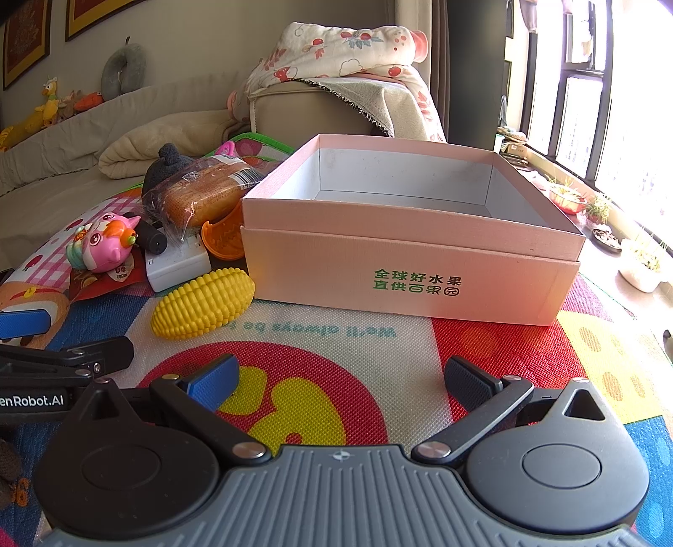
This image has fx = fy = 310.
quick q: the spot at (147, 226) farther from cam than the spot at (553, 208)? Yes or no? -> yes
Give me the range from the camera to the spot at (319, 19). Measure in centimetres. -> 88.9
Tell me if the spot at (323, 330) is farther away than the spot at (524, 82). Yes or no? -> no
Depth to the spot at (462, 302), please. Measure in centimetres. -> 17.1
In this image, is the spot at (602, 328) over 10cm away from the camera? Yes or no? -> yes
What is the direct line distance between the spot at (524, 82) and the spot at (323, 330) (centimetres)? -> 381.9
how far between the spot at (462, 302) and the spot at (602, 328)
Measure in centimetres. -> 13.3
